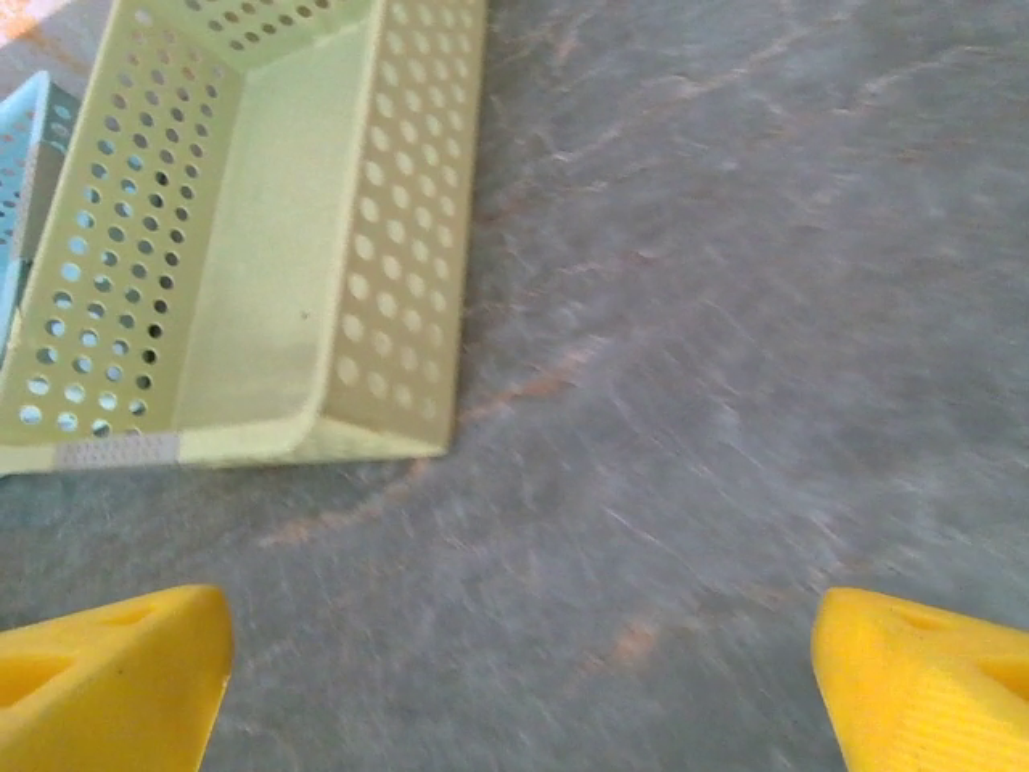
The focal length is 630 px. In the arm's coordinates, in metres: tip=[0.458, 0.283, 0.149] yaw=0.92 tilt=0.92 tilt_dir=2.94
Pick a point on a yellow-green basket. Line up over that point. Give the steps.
Yellow-green basket: at (401, 243)
Going straight down, the gripper lands at: (718, 612)
Gap right in the picture ≈ -0.090 m
Gap up in the picture ≈ 0.128 m
Picture right, in the arm's axes = (cos(yaw), sin(yaw)) = (cos(0.92), sin(0.92)) = (0.606, 0.796)
Picture up, in the arm's axes = (-sin(yaw), cos(yaw)) = (-0.796, 0.606)
Move = gap right × picture right + gap up × picture up = -0.090 × (0.606, 0.796) + 0.128 × (-0.796, 0.606) = (-0.156, 0.006) m
Target = tip + move = (0.458, 0.283) + (-0.156, 0.006) = (0.302, 0.289) m
Length of the move = √((-0.156)² + 0.006²) = 0.156 m
Lined up before the move (within 0.02 m)? 0.156 ≥ 0.02, so no
